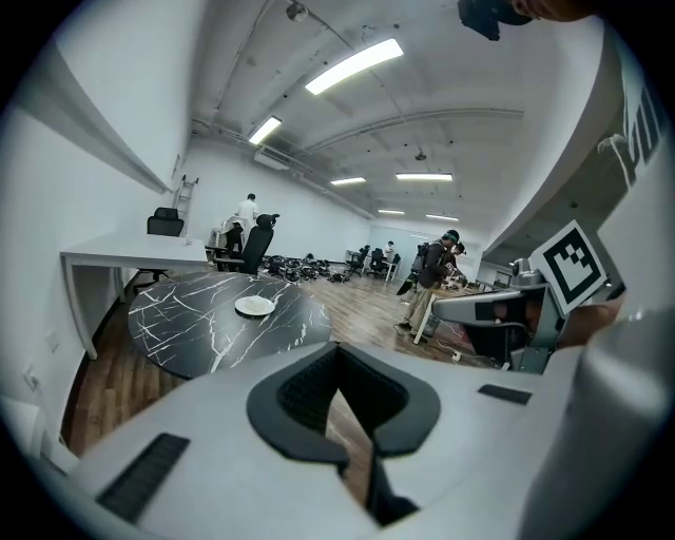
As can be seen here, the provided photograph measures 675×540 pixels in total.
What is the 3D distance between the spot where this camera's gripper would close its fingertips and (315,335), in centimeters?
43.4

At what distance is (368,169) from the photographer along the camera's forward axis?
459.6cm

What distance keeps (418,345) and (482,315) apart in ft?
7.108

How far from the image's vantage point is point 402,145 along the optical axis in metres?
3.027

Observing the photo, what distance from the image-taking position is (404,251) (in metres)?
6.056

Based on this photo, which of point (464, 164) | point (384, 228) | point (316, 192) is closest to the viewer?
point (464, 164)

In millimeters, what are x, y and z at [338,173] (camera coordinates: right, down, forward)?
(43, -3326, 5219)

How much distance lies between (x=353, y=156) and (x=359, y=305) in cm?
408.5

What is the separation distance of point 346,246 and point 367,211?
1.829 m

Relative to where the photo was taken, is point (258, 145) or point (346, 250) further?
point (346, 250)

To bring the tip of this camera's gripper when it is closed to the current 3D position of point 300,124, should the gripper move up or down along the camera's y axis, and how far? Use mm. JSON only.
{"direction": "up", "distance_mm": 3117}

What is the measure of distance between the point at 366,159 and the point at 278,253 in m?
3.925

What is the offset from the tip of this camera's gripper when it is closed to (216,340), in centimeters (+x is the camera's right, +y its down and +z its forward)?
(-32.8, 14.3, 23.5)

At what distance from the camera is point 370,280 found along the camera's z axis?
17.742 ft

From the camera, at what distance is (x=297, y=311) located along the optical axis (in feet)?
2.091

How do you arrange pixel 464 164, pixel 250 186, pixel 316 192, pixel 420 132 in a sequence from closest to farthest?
pixel 420 132
pixel 464 164
pixel 250 186
pixel 316 192

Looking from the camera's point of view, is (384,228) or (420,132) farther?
(384,228)

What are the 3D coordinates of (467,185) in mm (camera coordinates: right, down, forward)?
(3773, -2357, 3540)

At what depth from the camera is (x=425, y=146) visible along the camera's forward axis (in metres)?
2.787

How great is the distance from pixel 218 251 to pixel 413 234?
20.621 feet

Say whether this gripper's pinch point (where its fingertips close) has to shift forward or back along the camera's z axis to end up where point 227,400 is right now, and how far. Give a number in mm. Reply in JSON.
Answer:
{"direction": "back", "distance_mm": 64}

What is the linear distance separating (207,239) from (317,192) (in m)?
3.940

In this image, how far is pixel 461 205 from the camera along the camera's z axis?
4.906m

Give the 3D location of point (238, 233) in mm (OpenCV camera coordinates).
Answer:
(-1733, -586, 2542)

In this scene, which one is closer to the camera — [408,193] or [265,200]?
[265,200]

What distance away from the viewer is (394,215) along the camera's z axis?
20.691 feet

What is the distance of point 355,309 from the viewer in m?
2.635
